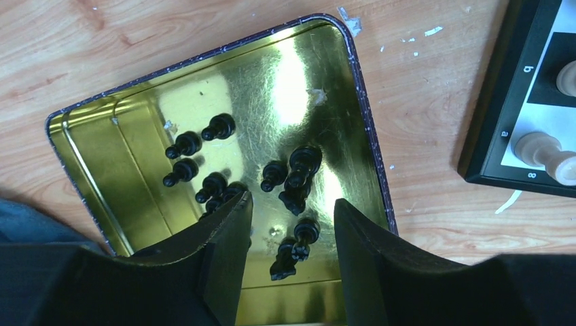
Looking through the camera, pixel [314, 67] is about 17 centimeters away.
Pixel [235, 301] appears at a camera distance of 11 centimeters.
The scene depth at pixel [123, 44] is 19 centimeters.
Relative to the camera, pixel [256, 56] sits at a depth of 17 centimeters.
